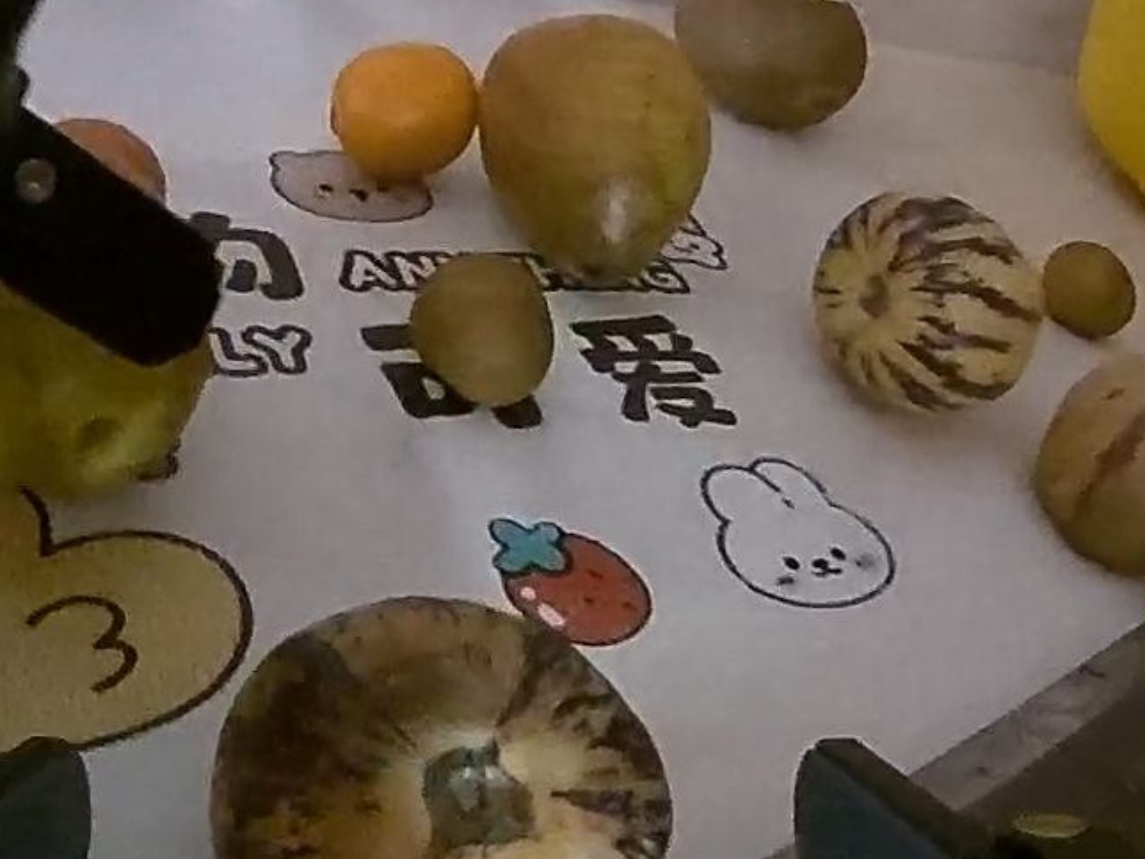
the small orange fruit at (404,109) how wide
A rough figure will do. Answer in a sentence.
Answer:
Side to side, the width of the small orange fruit at (404,109) is about 3 cm.
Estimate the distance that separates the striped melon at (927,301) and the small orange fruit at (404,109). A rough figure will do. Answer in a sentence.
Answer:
The striped melon at (927,301) and the small orange fruit at (404,109) are 13 cm apart.
